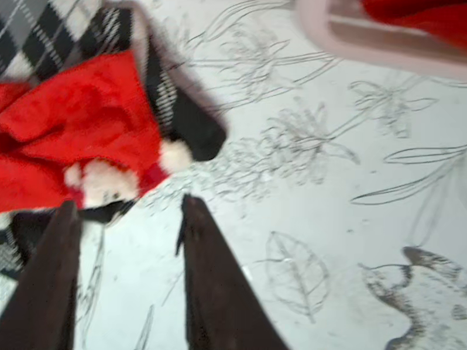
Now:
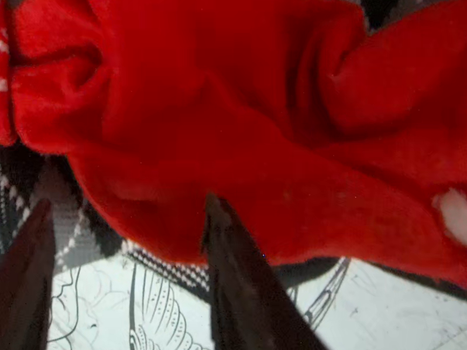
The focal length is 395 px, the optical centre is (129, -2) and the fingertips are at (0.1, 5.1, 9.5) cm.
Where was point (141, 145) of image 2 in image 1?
out of view
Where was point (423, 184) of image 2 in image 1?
[60, 163]
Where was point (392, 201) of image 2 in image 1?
[36, 171]
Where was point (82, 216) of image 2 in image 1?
out of view
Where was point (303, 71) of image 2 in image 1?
out of view
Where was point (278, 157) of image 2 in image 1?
out of view
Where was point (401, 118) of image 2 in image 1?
[43, 132]
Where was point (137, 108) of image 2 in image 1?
out of view
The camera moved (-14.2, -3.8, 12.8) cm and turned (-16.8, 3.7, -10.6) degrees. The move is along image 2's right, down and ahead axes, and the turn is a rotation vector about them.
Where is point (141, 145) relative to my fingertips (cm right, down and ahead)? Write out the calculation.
In image 1: out of view, so can't triangulate
Estimated depth ≈ 10.3 cm
Right of the camera ≈ 0.3 cm
Down from the camera ≈ 3.6 cm
Offset = (right, down, depth) - fingertips = (0.3, 3.6, 10.3) - (0.1, 5.1, 9.5) = (0.2, -1.5, 0.8) cm
Between the fingers? maybe
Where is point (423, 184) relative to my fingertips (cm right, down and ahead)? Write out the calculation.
In image 1: (60, 163)
Lens distortion: small
Without the rotation = (60, 163) rotated by (16.8, -3.7, 10.6) degrees = (22, 24)
Disparity in x = 22 - 423 = -401 px
Pixels from centre = 22 - 129 = -107 px
Depth = (focal length · move right - pixels from centre · move ahead) / disparity = (395 · (-14.2) - (-107) · 12.8) / (-401) = (-5609 - (-1369.6)) / (-401) = -4239.4 / (-401) = 10.6 cm
Right of the camera ≈ 7.9 cm
Down from the camera ≈ 4.7 cm
Offset = (right, down, depth) - fingertips = (7.9, 4.7, 10.6) - (0.1, 5.1, 9.5) = (7.8, -0.4, 1.1) cm
Between the fingers? no
